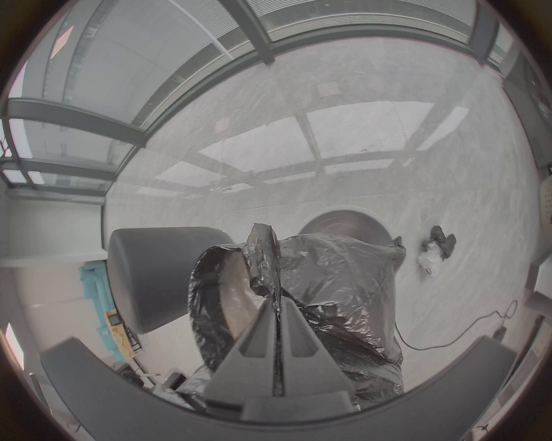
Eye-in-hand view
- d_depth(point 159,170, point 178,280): 24.1 inches
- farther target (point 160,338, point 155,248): Point 160,338
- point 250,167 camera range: 24.7 inches
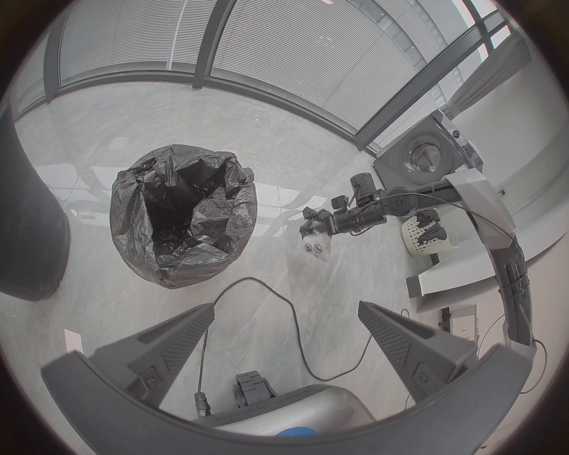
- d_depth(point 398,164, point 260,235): 23.1 inches
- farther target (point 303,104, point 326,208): Point 303,104
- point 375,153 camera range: 57.5 inches
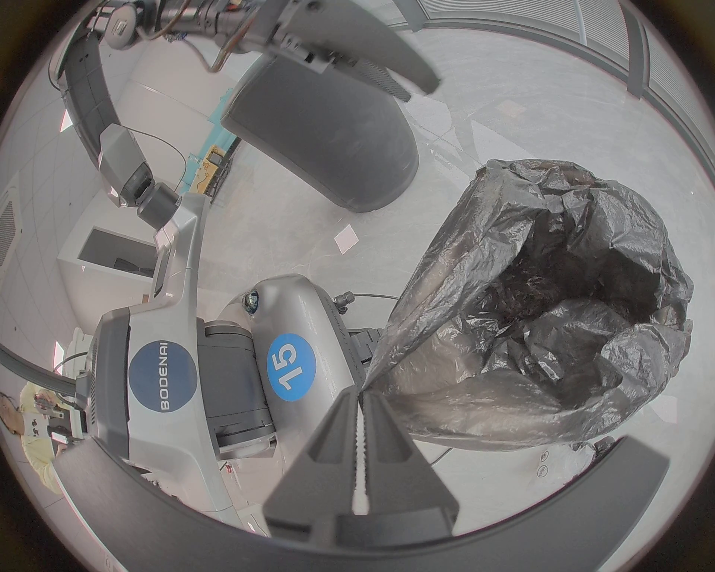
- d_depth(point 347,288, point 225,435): 15.4 inches
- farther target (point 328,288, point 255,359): Point 328,288
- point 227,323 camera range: 11.2 inches
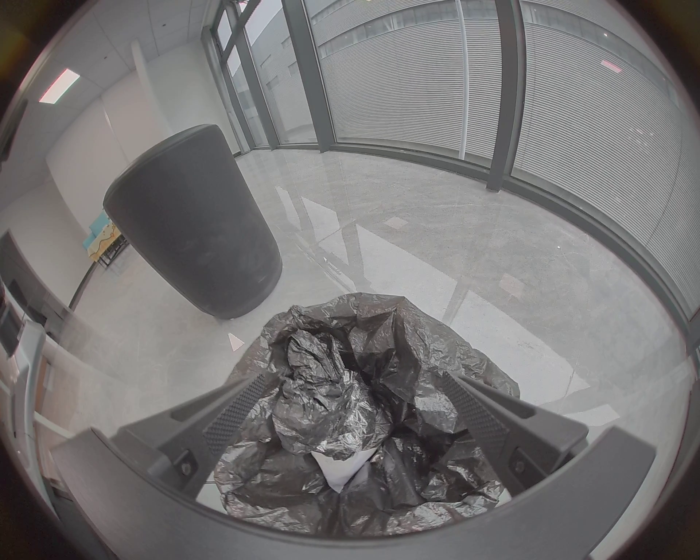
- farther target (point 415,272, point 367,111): Point 367,111
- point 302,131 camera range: 70.2 inches
